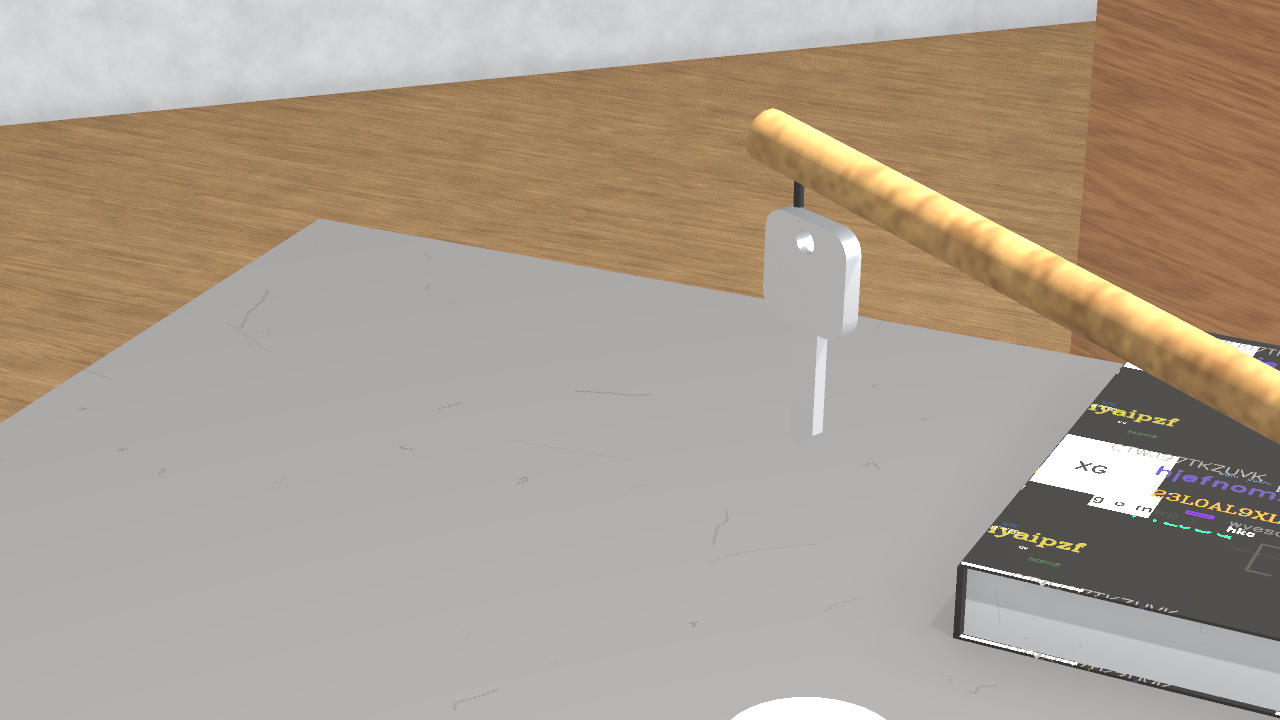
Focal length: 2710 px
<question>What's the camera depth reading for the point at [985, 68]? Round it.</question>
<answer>Around 4.1m.</answer>
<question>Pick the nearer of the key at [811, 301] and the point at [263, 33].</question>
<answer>The key at [811, 301].</answer>
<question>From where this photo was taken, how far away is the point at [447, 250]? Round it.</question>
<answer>Around 1.1m.</answer>
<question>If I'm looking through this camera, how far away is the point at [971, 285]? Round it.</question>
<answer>Around 3.3m.</answer>
